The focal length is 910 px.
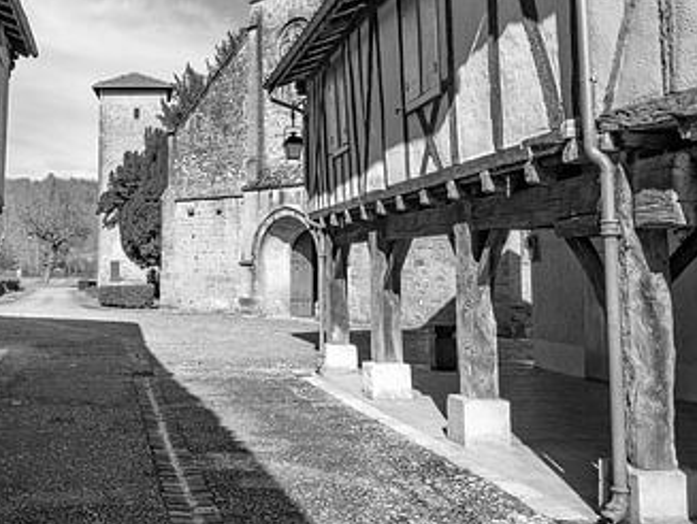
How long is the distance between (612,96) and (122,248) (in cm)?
3215

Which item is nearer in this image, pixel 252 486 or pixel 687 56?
pixel 687 56

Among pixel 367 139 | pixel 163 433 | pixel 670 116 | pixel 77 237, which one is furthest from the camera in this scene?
pixel 77 237

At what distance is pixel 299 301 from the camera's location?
1046 inches

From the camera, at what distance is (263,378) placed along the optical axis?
43.1ft

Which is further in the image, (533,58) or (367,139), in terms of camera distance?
(367,139)

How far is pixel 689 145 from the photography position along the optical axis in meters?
5.52

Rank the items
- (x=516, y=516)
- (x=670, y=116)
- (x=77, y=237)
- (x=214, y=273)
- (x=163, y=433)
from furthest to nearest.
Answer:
1. (x=77, y=237)
2. (x=214, y=273)
3. (x=163, y=433)
4. (x=516, y=516)
5. (x=670, y=116)

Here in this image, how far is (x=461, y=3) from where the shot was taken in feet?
26.7

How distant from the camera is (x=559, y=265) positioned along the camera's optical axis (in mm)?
14056

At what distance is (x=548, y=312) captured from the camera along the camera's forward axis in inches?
575

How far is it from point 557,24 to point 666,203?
1610mm

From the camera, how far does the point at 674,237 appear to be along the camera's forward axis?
6583 millimetres

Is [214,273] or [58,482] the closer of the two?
[58,482]

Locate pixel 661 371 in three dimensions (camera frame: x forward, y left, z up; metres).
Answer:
(5.86, -1.78, -0.63)

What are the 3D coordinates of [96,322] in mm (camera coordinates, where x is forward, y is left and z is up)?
(23253, 6594, -1604)

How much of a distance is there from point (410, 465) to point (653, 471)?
7.55 ft

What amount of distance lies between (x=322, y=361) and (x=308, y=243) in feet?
44.2

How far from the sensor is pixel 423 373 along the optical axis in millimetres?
14150

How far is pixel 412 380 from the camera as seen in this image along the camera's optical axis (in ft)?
43.4

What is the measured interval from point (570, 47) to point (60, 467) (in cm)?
481

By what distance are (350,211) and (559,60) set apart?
18.6ft

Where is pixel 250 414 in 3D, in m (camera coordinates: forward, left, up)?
(9.99, 1.10, -1.65)
